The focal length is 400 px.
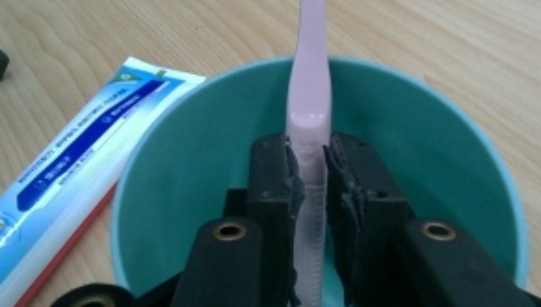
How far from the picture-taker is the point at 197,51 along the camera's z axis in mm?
278

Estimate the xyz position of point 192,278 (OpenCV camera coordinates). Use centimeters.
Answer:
(-1.2, 1.9, 6.1)

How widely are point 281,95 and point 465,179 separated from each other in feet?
0.166

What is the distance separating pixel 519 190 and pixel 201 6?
247mm

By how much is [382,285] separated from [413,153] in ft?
0.160

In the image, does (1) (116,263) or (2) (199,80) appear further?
(2) (199,80)

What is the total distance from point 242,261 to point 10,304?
150 millimetres

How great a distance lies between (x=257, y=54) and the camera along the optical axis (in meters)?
0.270

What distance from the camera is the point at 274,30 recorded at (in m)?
0.284

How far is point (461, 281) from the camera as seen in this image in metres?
0.059

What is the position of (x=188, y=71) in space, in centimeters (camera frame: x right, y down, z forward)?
(-5.4, -5.4, 26.7)

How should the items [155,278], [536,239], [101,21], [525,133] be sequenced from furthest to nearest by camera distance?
1. [101,21]
2. [525,133]
3. [536,239]
4. [155,278]

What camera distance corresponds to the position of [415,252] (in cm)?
6.7

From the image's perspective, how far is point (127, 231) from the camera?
92 millimetres

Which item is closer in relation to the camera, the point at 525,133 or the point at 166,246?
the point at 166,246

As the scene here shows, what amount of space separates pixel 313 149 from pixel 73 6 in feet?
1.024

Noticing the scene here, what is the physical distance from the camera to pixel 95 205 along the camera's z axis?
19.6 cm

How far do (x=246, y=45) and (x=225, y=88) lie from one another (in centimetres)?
17.4

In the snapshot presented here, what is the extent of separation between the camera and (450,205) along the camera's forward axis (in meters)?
0.110

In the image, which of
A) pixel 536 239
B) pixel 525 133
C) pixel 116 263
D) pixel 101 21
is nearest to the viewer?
pixel 116 263

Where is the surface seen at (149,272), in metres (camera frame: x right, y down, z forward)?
(-0.027, 0.027, 0.092)

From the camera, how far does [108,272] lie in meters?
0.187

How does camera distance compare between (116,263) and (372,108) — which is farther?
(372,108)
